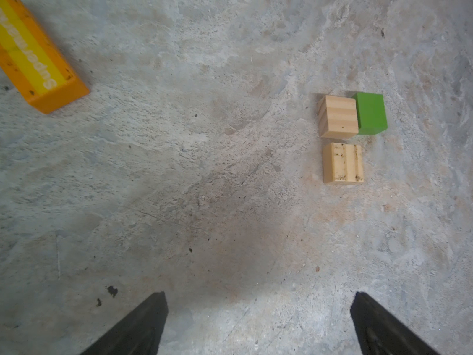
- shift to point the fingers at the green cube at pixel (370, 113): Right: 4.0 inches, up: 2.6 inches.
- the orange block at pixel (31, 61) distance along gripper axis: 2.9 inches.
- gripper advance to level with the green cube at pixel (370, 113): 4.8 inches.
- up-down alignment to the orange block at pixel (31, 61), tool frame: Up: 3.9 inches.
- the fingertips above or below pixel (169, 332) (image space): Above.
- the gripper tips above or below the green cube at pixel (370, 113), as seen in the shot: Below.
